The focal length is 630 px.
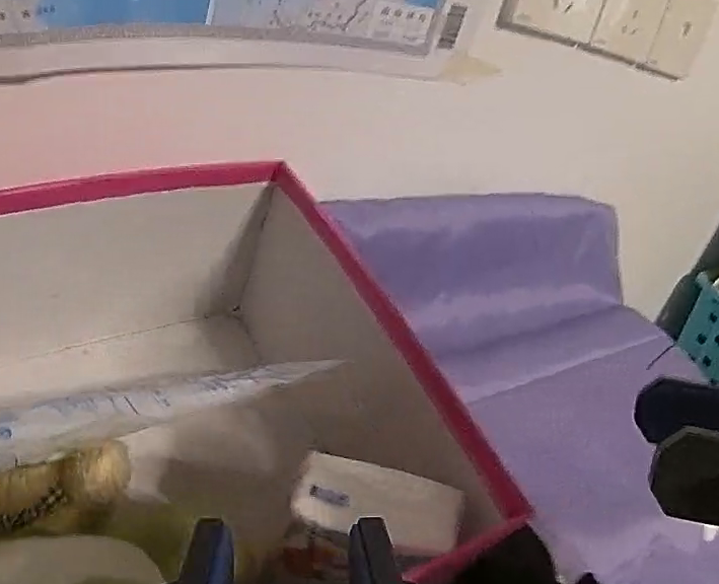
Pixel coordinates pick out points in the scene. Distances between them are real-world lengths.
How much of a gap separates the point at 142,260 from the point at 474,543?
0.180m

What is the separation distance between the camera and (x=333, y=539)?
0.176 metres

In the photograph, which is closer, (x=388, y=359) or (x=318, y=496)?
(x=318, y=496)

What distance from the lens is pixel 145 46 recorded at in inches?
9.64

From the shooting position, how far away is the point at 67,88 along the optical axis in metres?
0.237

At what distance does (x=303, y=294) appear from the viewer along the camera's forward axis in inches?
10.48

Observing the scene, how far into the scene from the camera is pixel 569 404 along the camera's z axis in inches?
14.90

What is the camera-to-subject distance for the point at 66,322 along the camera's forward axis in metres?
0.259

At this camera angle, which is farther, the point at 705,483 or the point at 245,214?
the point at 245,214

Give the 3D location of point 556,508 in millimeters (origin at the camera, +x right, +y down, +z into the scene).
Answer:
(107, 111, 306)

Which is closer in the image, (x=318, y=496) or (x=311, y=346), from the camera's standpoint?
(x=318, y=496)

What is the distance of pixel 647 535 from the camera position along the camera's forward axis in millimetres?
309

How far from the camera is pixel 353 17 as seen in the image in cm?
29.4

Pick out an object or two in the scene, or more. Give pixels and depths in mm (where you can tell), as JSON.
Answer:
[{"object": "pink box", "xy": [373, 274]}, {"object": "clear plastic packet", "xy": [130, 406]}, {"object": "tissue pack", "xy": [383, 502], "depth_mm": 185}]

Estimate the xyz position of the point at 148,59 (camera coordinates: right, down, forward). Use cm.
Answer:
(-8.9, -10.4, 25.0)

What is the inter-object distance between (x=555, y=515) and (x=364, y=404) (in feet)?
0.454

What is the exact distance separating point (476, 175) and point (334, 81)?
149mm

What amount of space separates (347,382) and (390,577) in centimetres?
15.4
